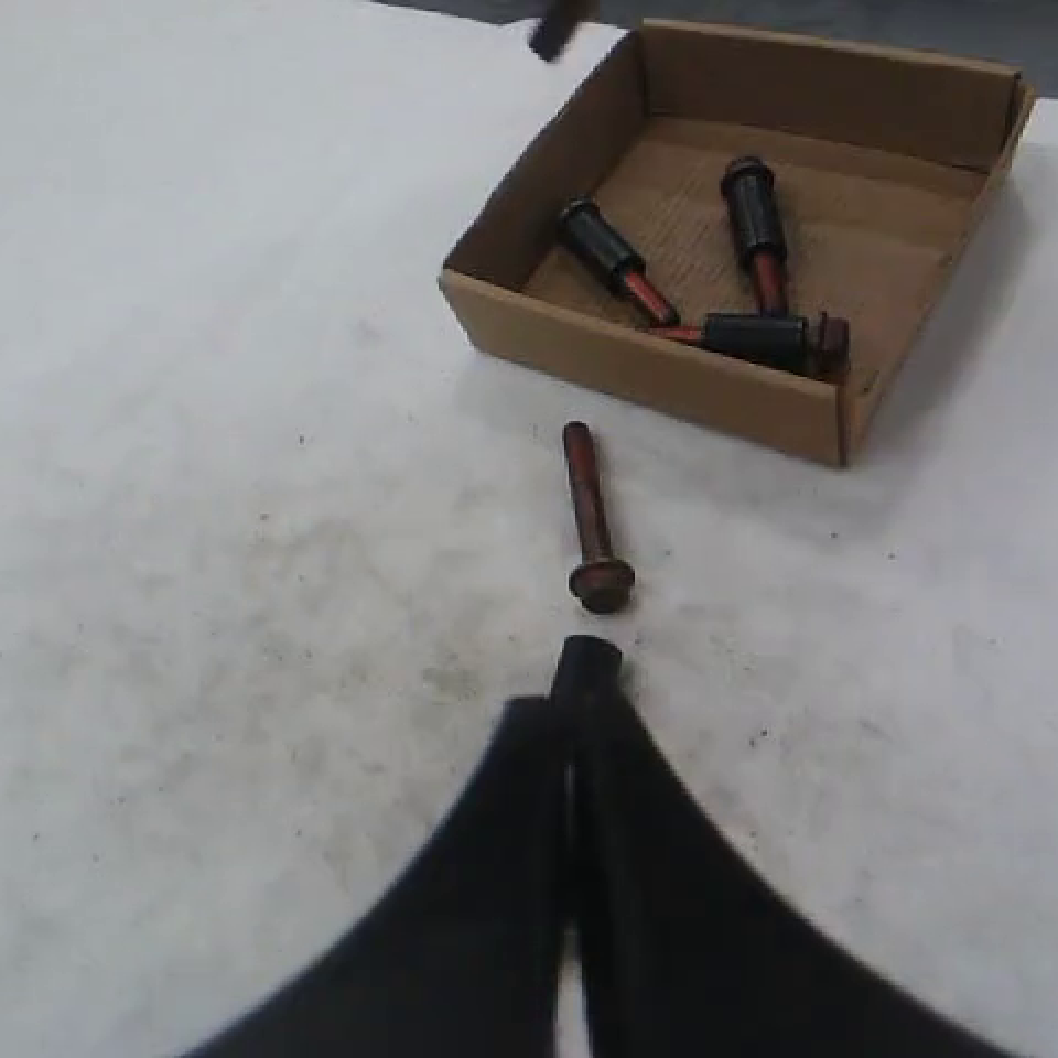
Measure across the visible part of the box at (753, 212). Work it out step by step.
Actual span ≈ 16.5 cm
Opposite edges: (534, 139), (950, 278)
Span in the image = √((950 − 534)² + (278 − 139)²) = 439 px
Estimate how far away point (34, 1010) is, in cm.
30.4
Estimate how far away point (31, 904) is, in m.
0.322
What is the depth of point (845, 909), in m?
0.273
